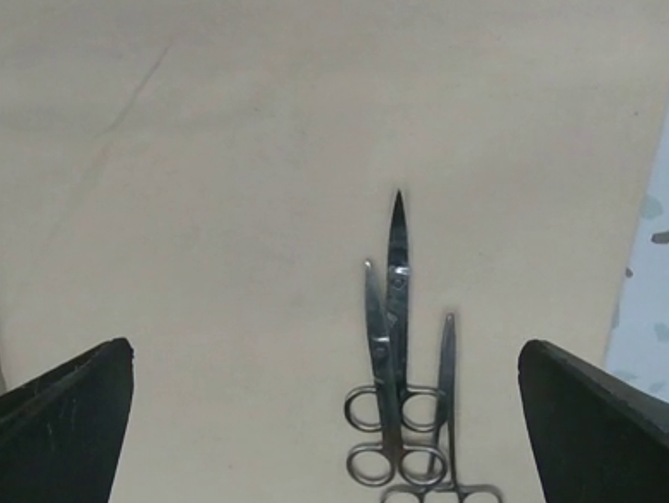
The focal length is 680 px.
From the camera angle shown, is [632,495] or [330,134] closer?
[632,495]

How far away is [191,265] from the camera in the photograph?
1.029ft

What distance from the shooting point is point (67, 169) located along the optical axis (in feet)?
0.97

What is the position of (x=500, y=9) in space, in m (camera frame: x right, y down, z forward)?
(0.062, -0.090, 0.256)

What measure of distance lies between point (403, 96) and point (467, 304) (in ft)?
0.33

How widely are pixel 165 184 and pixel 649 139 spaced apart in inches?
7.99

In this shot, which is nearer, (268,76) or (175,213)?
(268,76)

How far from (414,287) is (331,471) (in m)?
0.12

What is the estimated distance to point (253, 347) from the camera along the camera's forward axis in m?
0.33

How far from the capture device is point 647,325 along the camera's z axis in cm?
31.4

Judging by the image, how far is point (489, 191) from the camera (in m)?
0.29

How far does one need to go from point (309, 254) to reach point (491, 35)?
4.71 inches

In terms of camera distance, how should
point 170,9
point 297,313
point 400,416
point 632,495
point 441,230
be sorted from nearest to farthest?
point 632,495 → point 170,9 → point 441,230 → point 297,313 → point 400,416

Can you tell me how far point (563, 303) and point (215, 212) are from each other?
6.43 inches

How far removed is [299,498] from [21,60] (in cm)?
26.2

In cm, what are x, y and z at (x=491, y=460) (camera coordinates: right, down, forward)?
(8.3, 11.1, 35.4)

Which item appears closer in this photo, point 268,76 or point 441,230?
point 268,76

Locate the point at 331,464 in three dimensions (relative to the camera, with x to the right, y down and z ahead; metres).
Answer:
(-0.001, 0.116, 0.362)

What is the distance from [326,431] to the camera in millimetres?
353

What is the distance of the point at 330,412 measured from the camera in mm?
347

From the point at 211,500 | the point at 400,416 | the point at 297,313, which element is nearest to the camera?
the point at 297,313

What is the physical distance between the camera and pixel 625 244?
0.29 meters

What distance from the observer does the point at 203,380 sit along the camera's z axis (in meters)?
0.34
